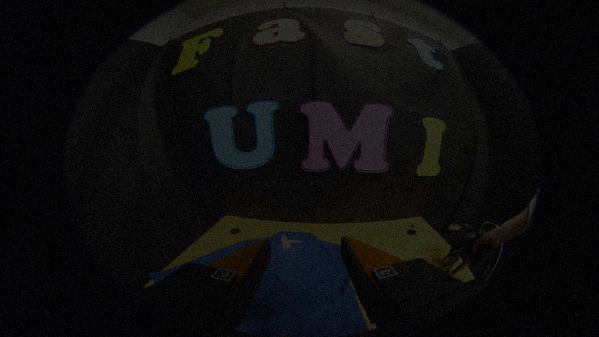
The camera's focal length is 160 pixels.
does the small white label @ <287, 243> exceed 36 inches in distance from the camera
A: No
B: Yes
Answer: A
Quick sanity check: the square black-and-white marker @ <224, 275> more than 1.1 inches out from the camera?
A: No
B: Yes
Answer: B
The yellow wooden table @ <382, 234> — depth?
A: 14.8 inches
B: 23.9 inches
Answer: B
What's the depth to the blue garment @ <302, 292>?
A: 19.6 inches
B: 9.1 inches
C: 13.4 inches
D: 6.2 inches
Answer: C
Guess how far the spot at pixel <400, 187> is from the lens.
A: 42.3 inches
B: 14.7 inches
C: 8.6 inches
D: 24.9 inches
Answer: D
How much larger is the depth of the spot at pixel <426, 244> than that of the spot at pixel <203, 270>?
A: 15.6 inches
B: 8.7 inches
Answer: A
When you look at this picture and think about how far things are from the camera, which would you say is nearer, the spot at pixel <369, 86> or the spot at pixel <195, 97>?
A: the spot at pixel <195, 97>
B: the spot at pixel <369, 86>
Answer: B
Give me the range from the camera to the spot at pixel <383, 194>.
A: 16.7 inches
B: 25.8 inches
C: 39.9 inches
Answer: B
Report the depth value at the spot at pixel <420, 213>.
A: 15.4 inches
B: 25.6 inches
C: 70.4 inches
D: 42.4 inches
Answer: B
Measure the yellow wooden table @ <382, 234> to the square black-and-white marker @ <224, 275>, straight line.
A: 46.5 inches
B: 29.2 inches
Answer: B
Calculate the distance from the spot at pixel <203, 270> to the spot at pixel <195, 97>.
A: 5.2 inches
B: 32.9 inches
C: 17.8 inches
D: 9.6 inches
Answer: B
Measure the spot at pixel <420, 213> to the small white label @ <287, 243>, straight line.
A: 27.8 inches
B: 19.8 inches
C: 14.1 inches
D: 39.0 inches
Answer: A
